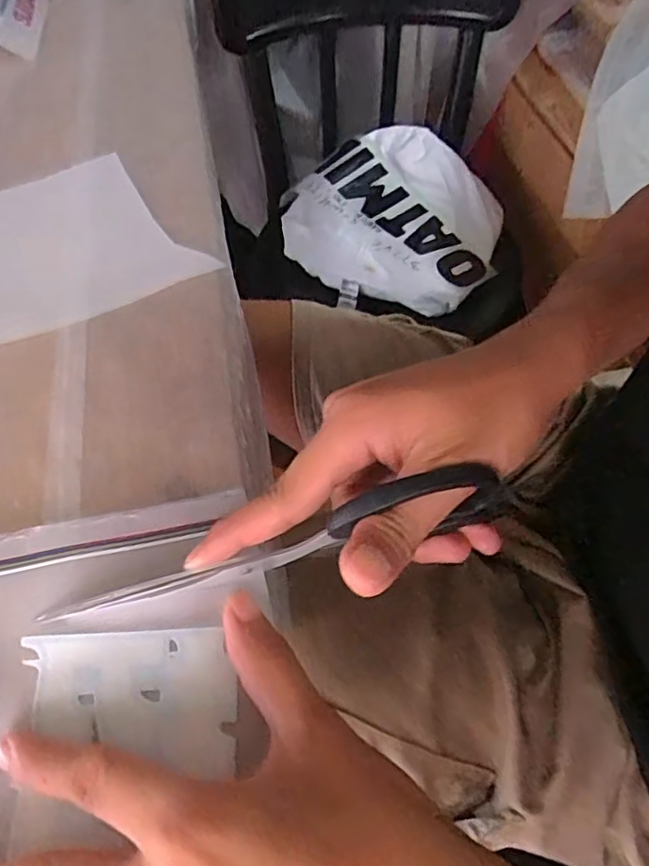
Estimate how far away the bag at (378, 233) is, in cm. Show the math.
Opposite edges: (280, 218), (503, 218)
Physical span ≈ 31.9 cm
Span in the image = 503 - 280 = 223 px
Focal length ≈ 600 px
Distance from the camera = focal length · physical span / span in the image = 600 · 31.9 / 223 = 85.8 cm
